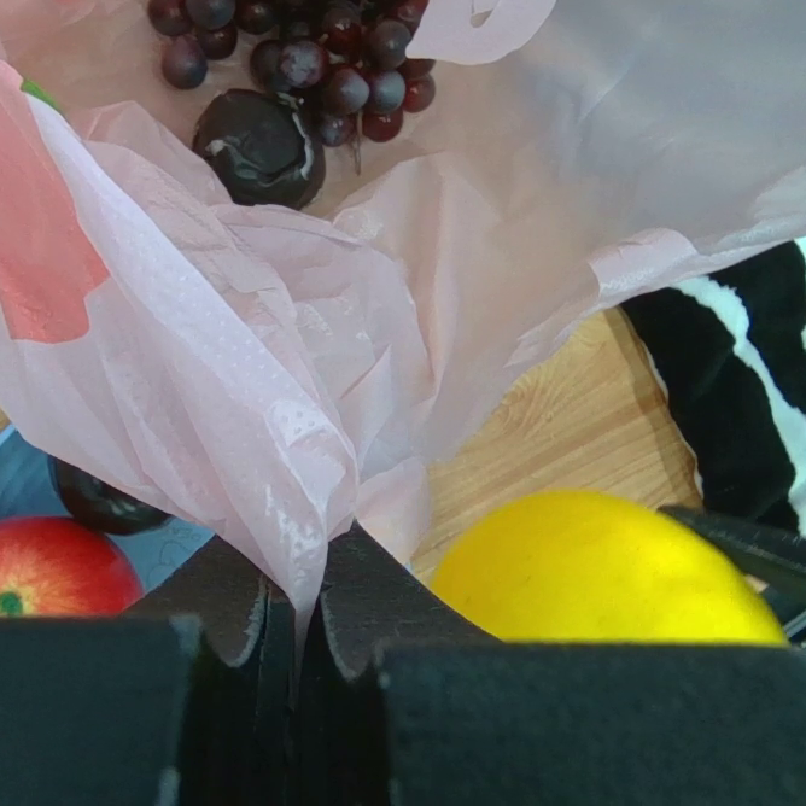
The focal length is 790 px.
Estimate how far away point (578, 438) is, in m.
0.41
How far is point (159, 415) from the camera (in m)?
0.12
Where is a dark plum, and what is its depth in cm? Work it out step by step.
Location: (257, 145)
Endpoints: (218, 95), (306, 205)
Apparent size = √((306 - 218)² + (205 - 95)²) = 141 px
Physical size ≈ 5.7 cm
Distance from the camera = focal length × physical size / apparent size = 790 × 5.7 / 141 = 31.9 cm
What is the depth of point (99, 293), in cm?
11.5
